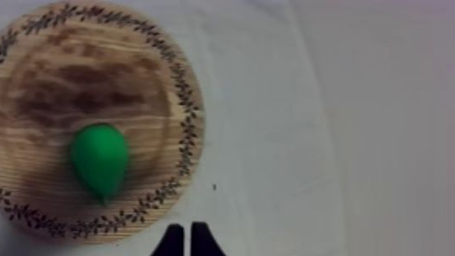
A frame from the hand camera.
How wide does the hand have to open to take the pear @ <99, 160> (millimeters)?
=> 71 mm
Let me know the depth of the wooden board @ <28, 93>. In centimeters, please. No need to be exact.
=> 34 cm
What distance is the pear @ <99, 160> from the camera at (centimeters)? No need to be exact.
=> 33 cm
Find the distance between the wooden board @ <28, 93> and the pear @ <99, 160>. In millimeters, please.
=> 126 mm
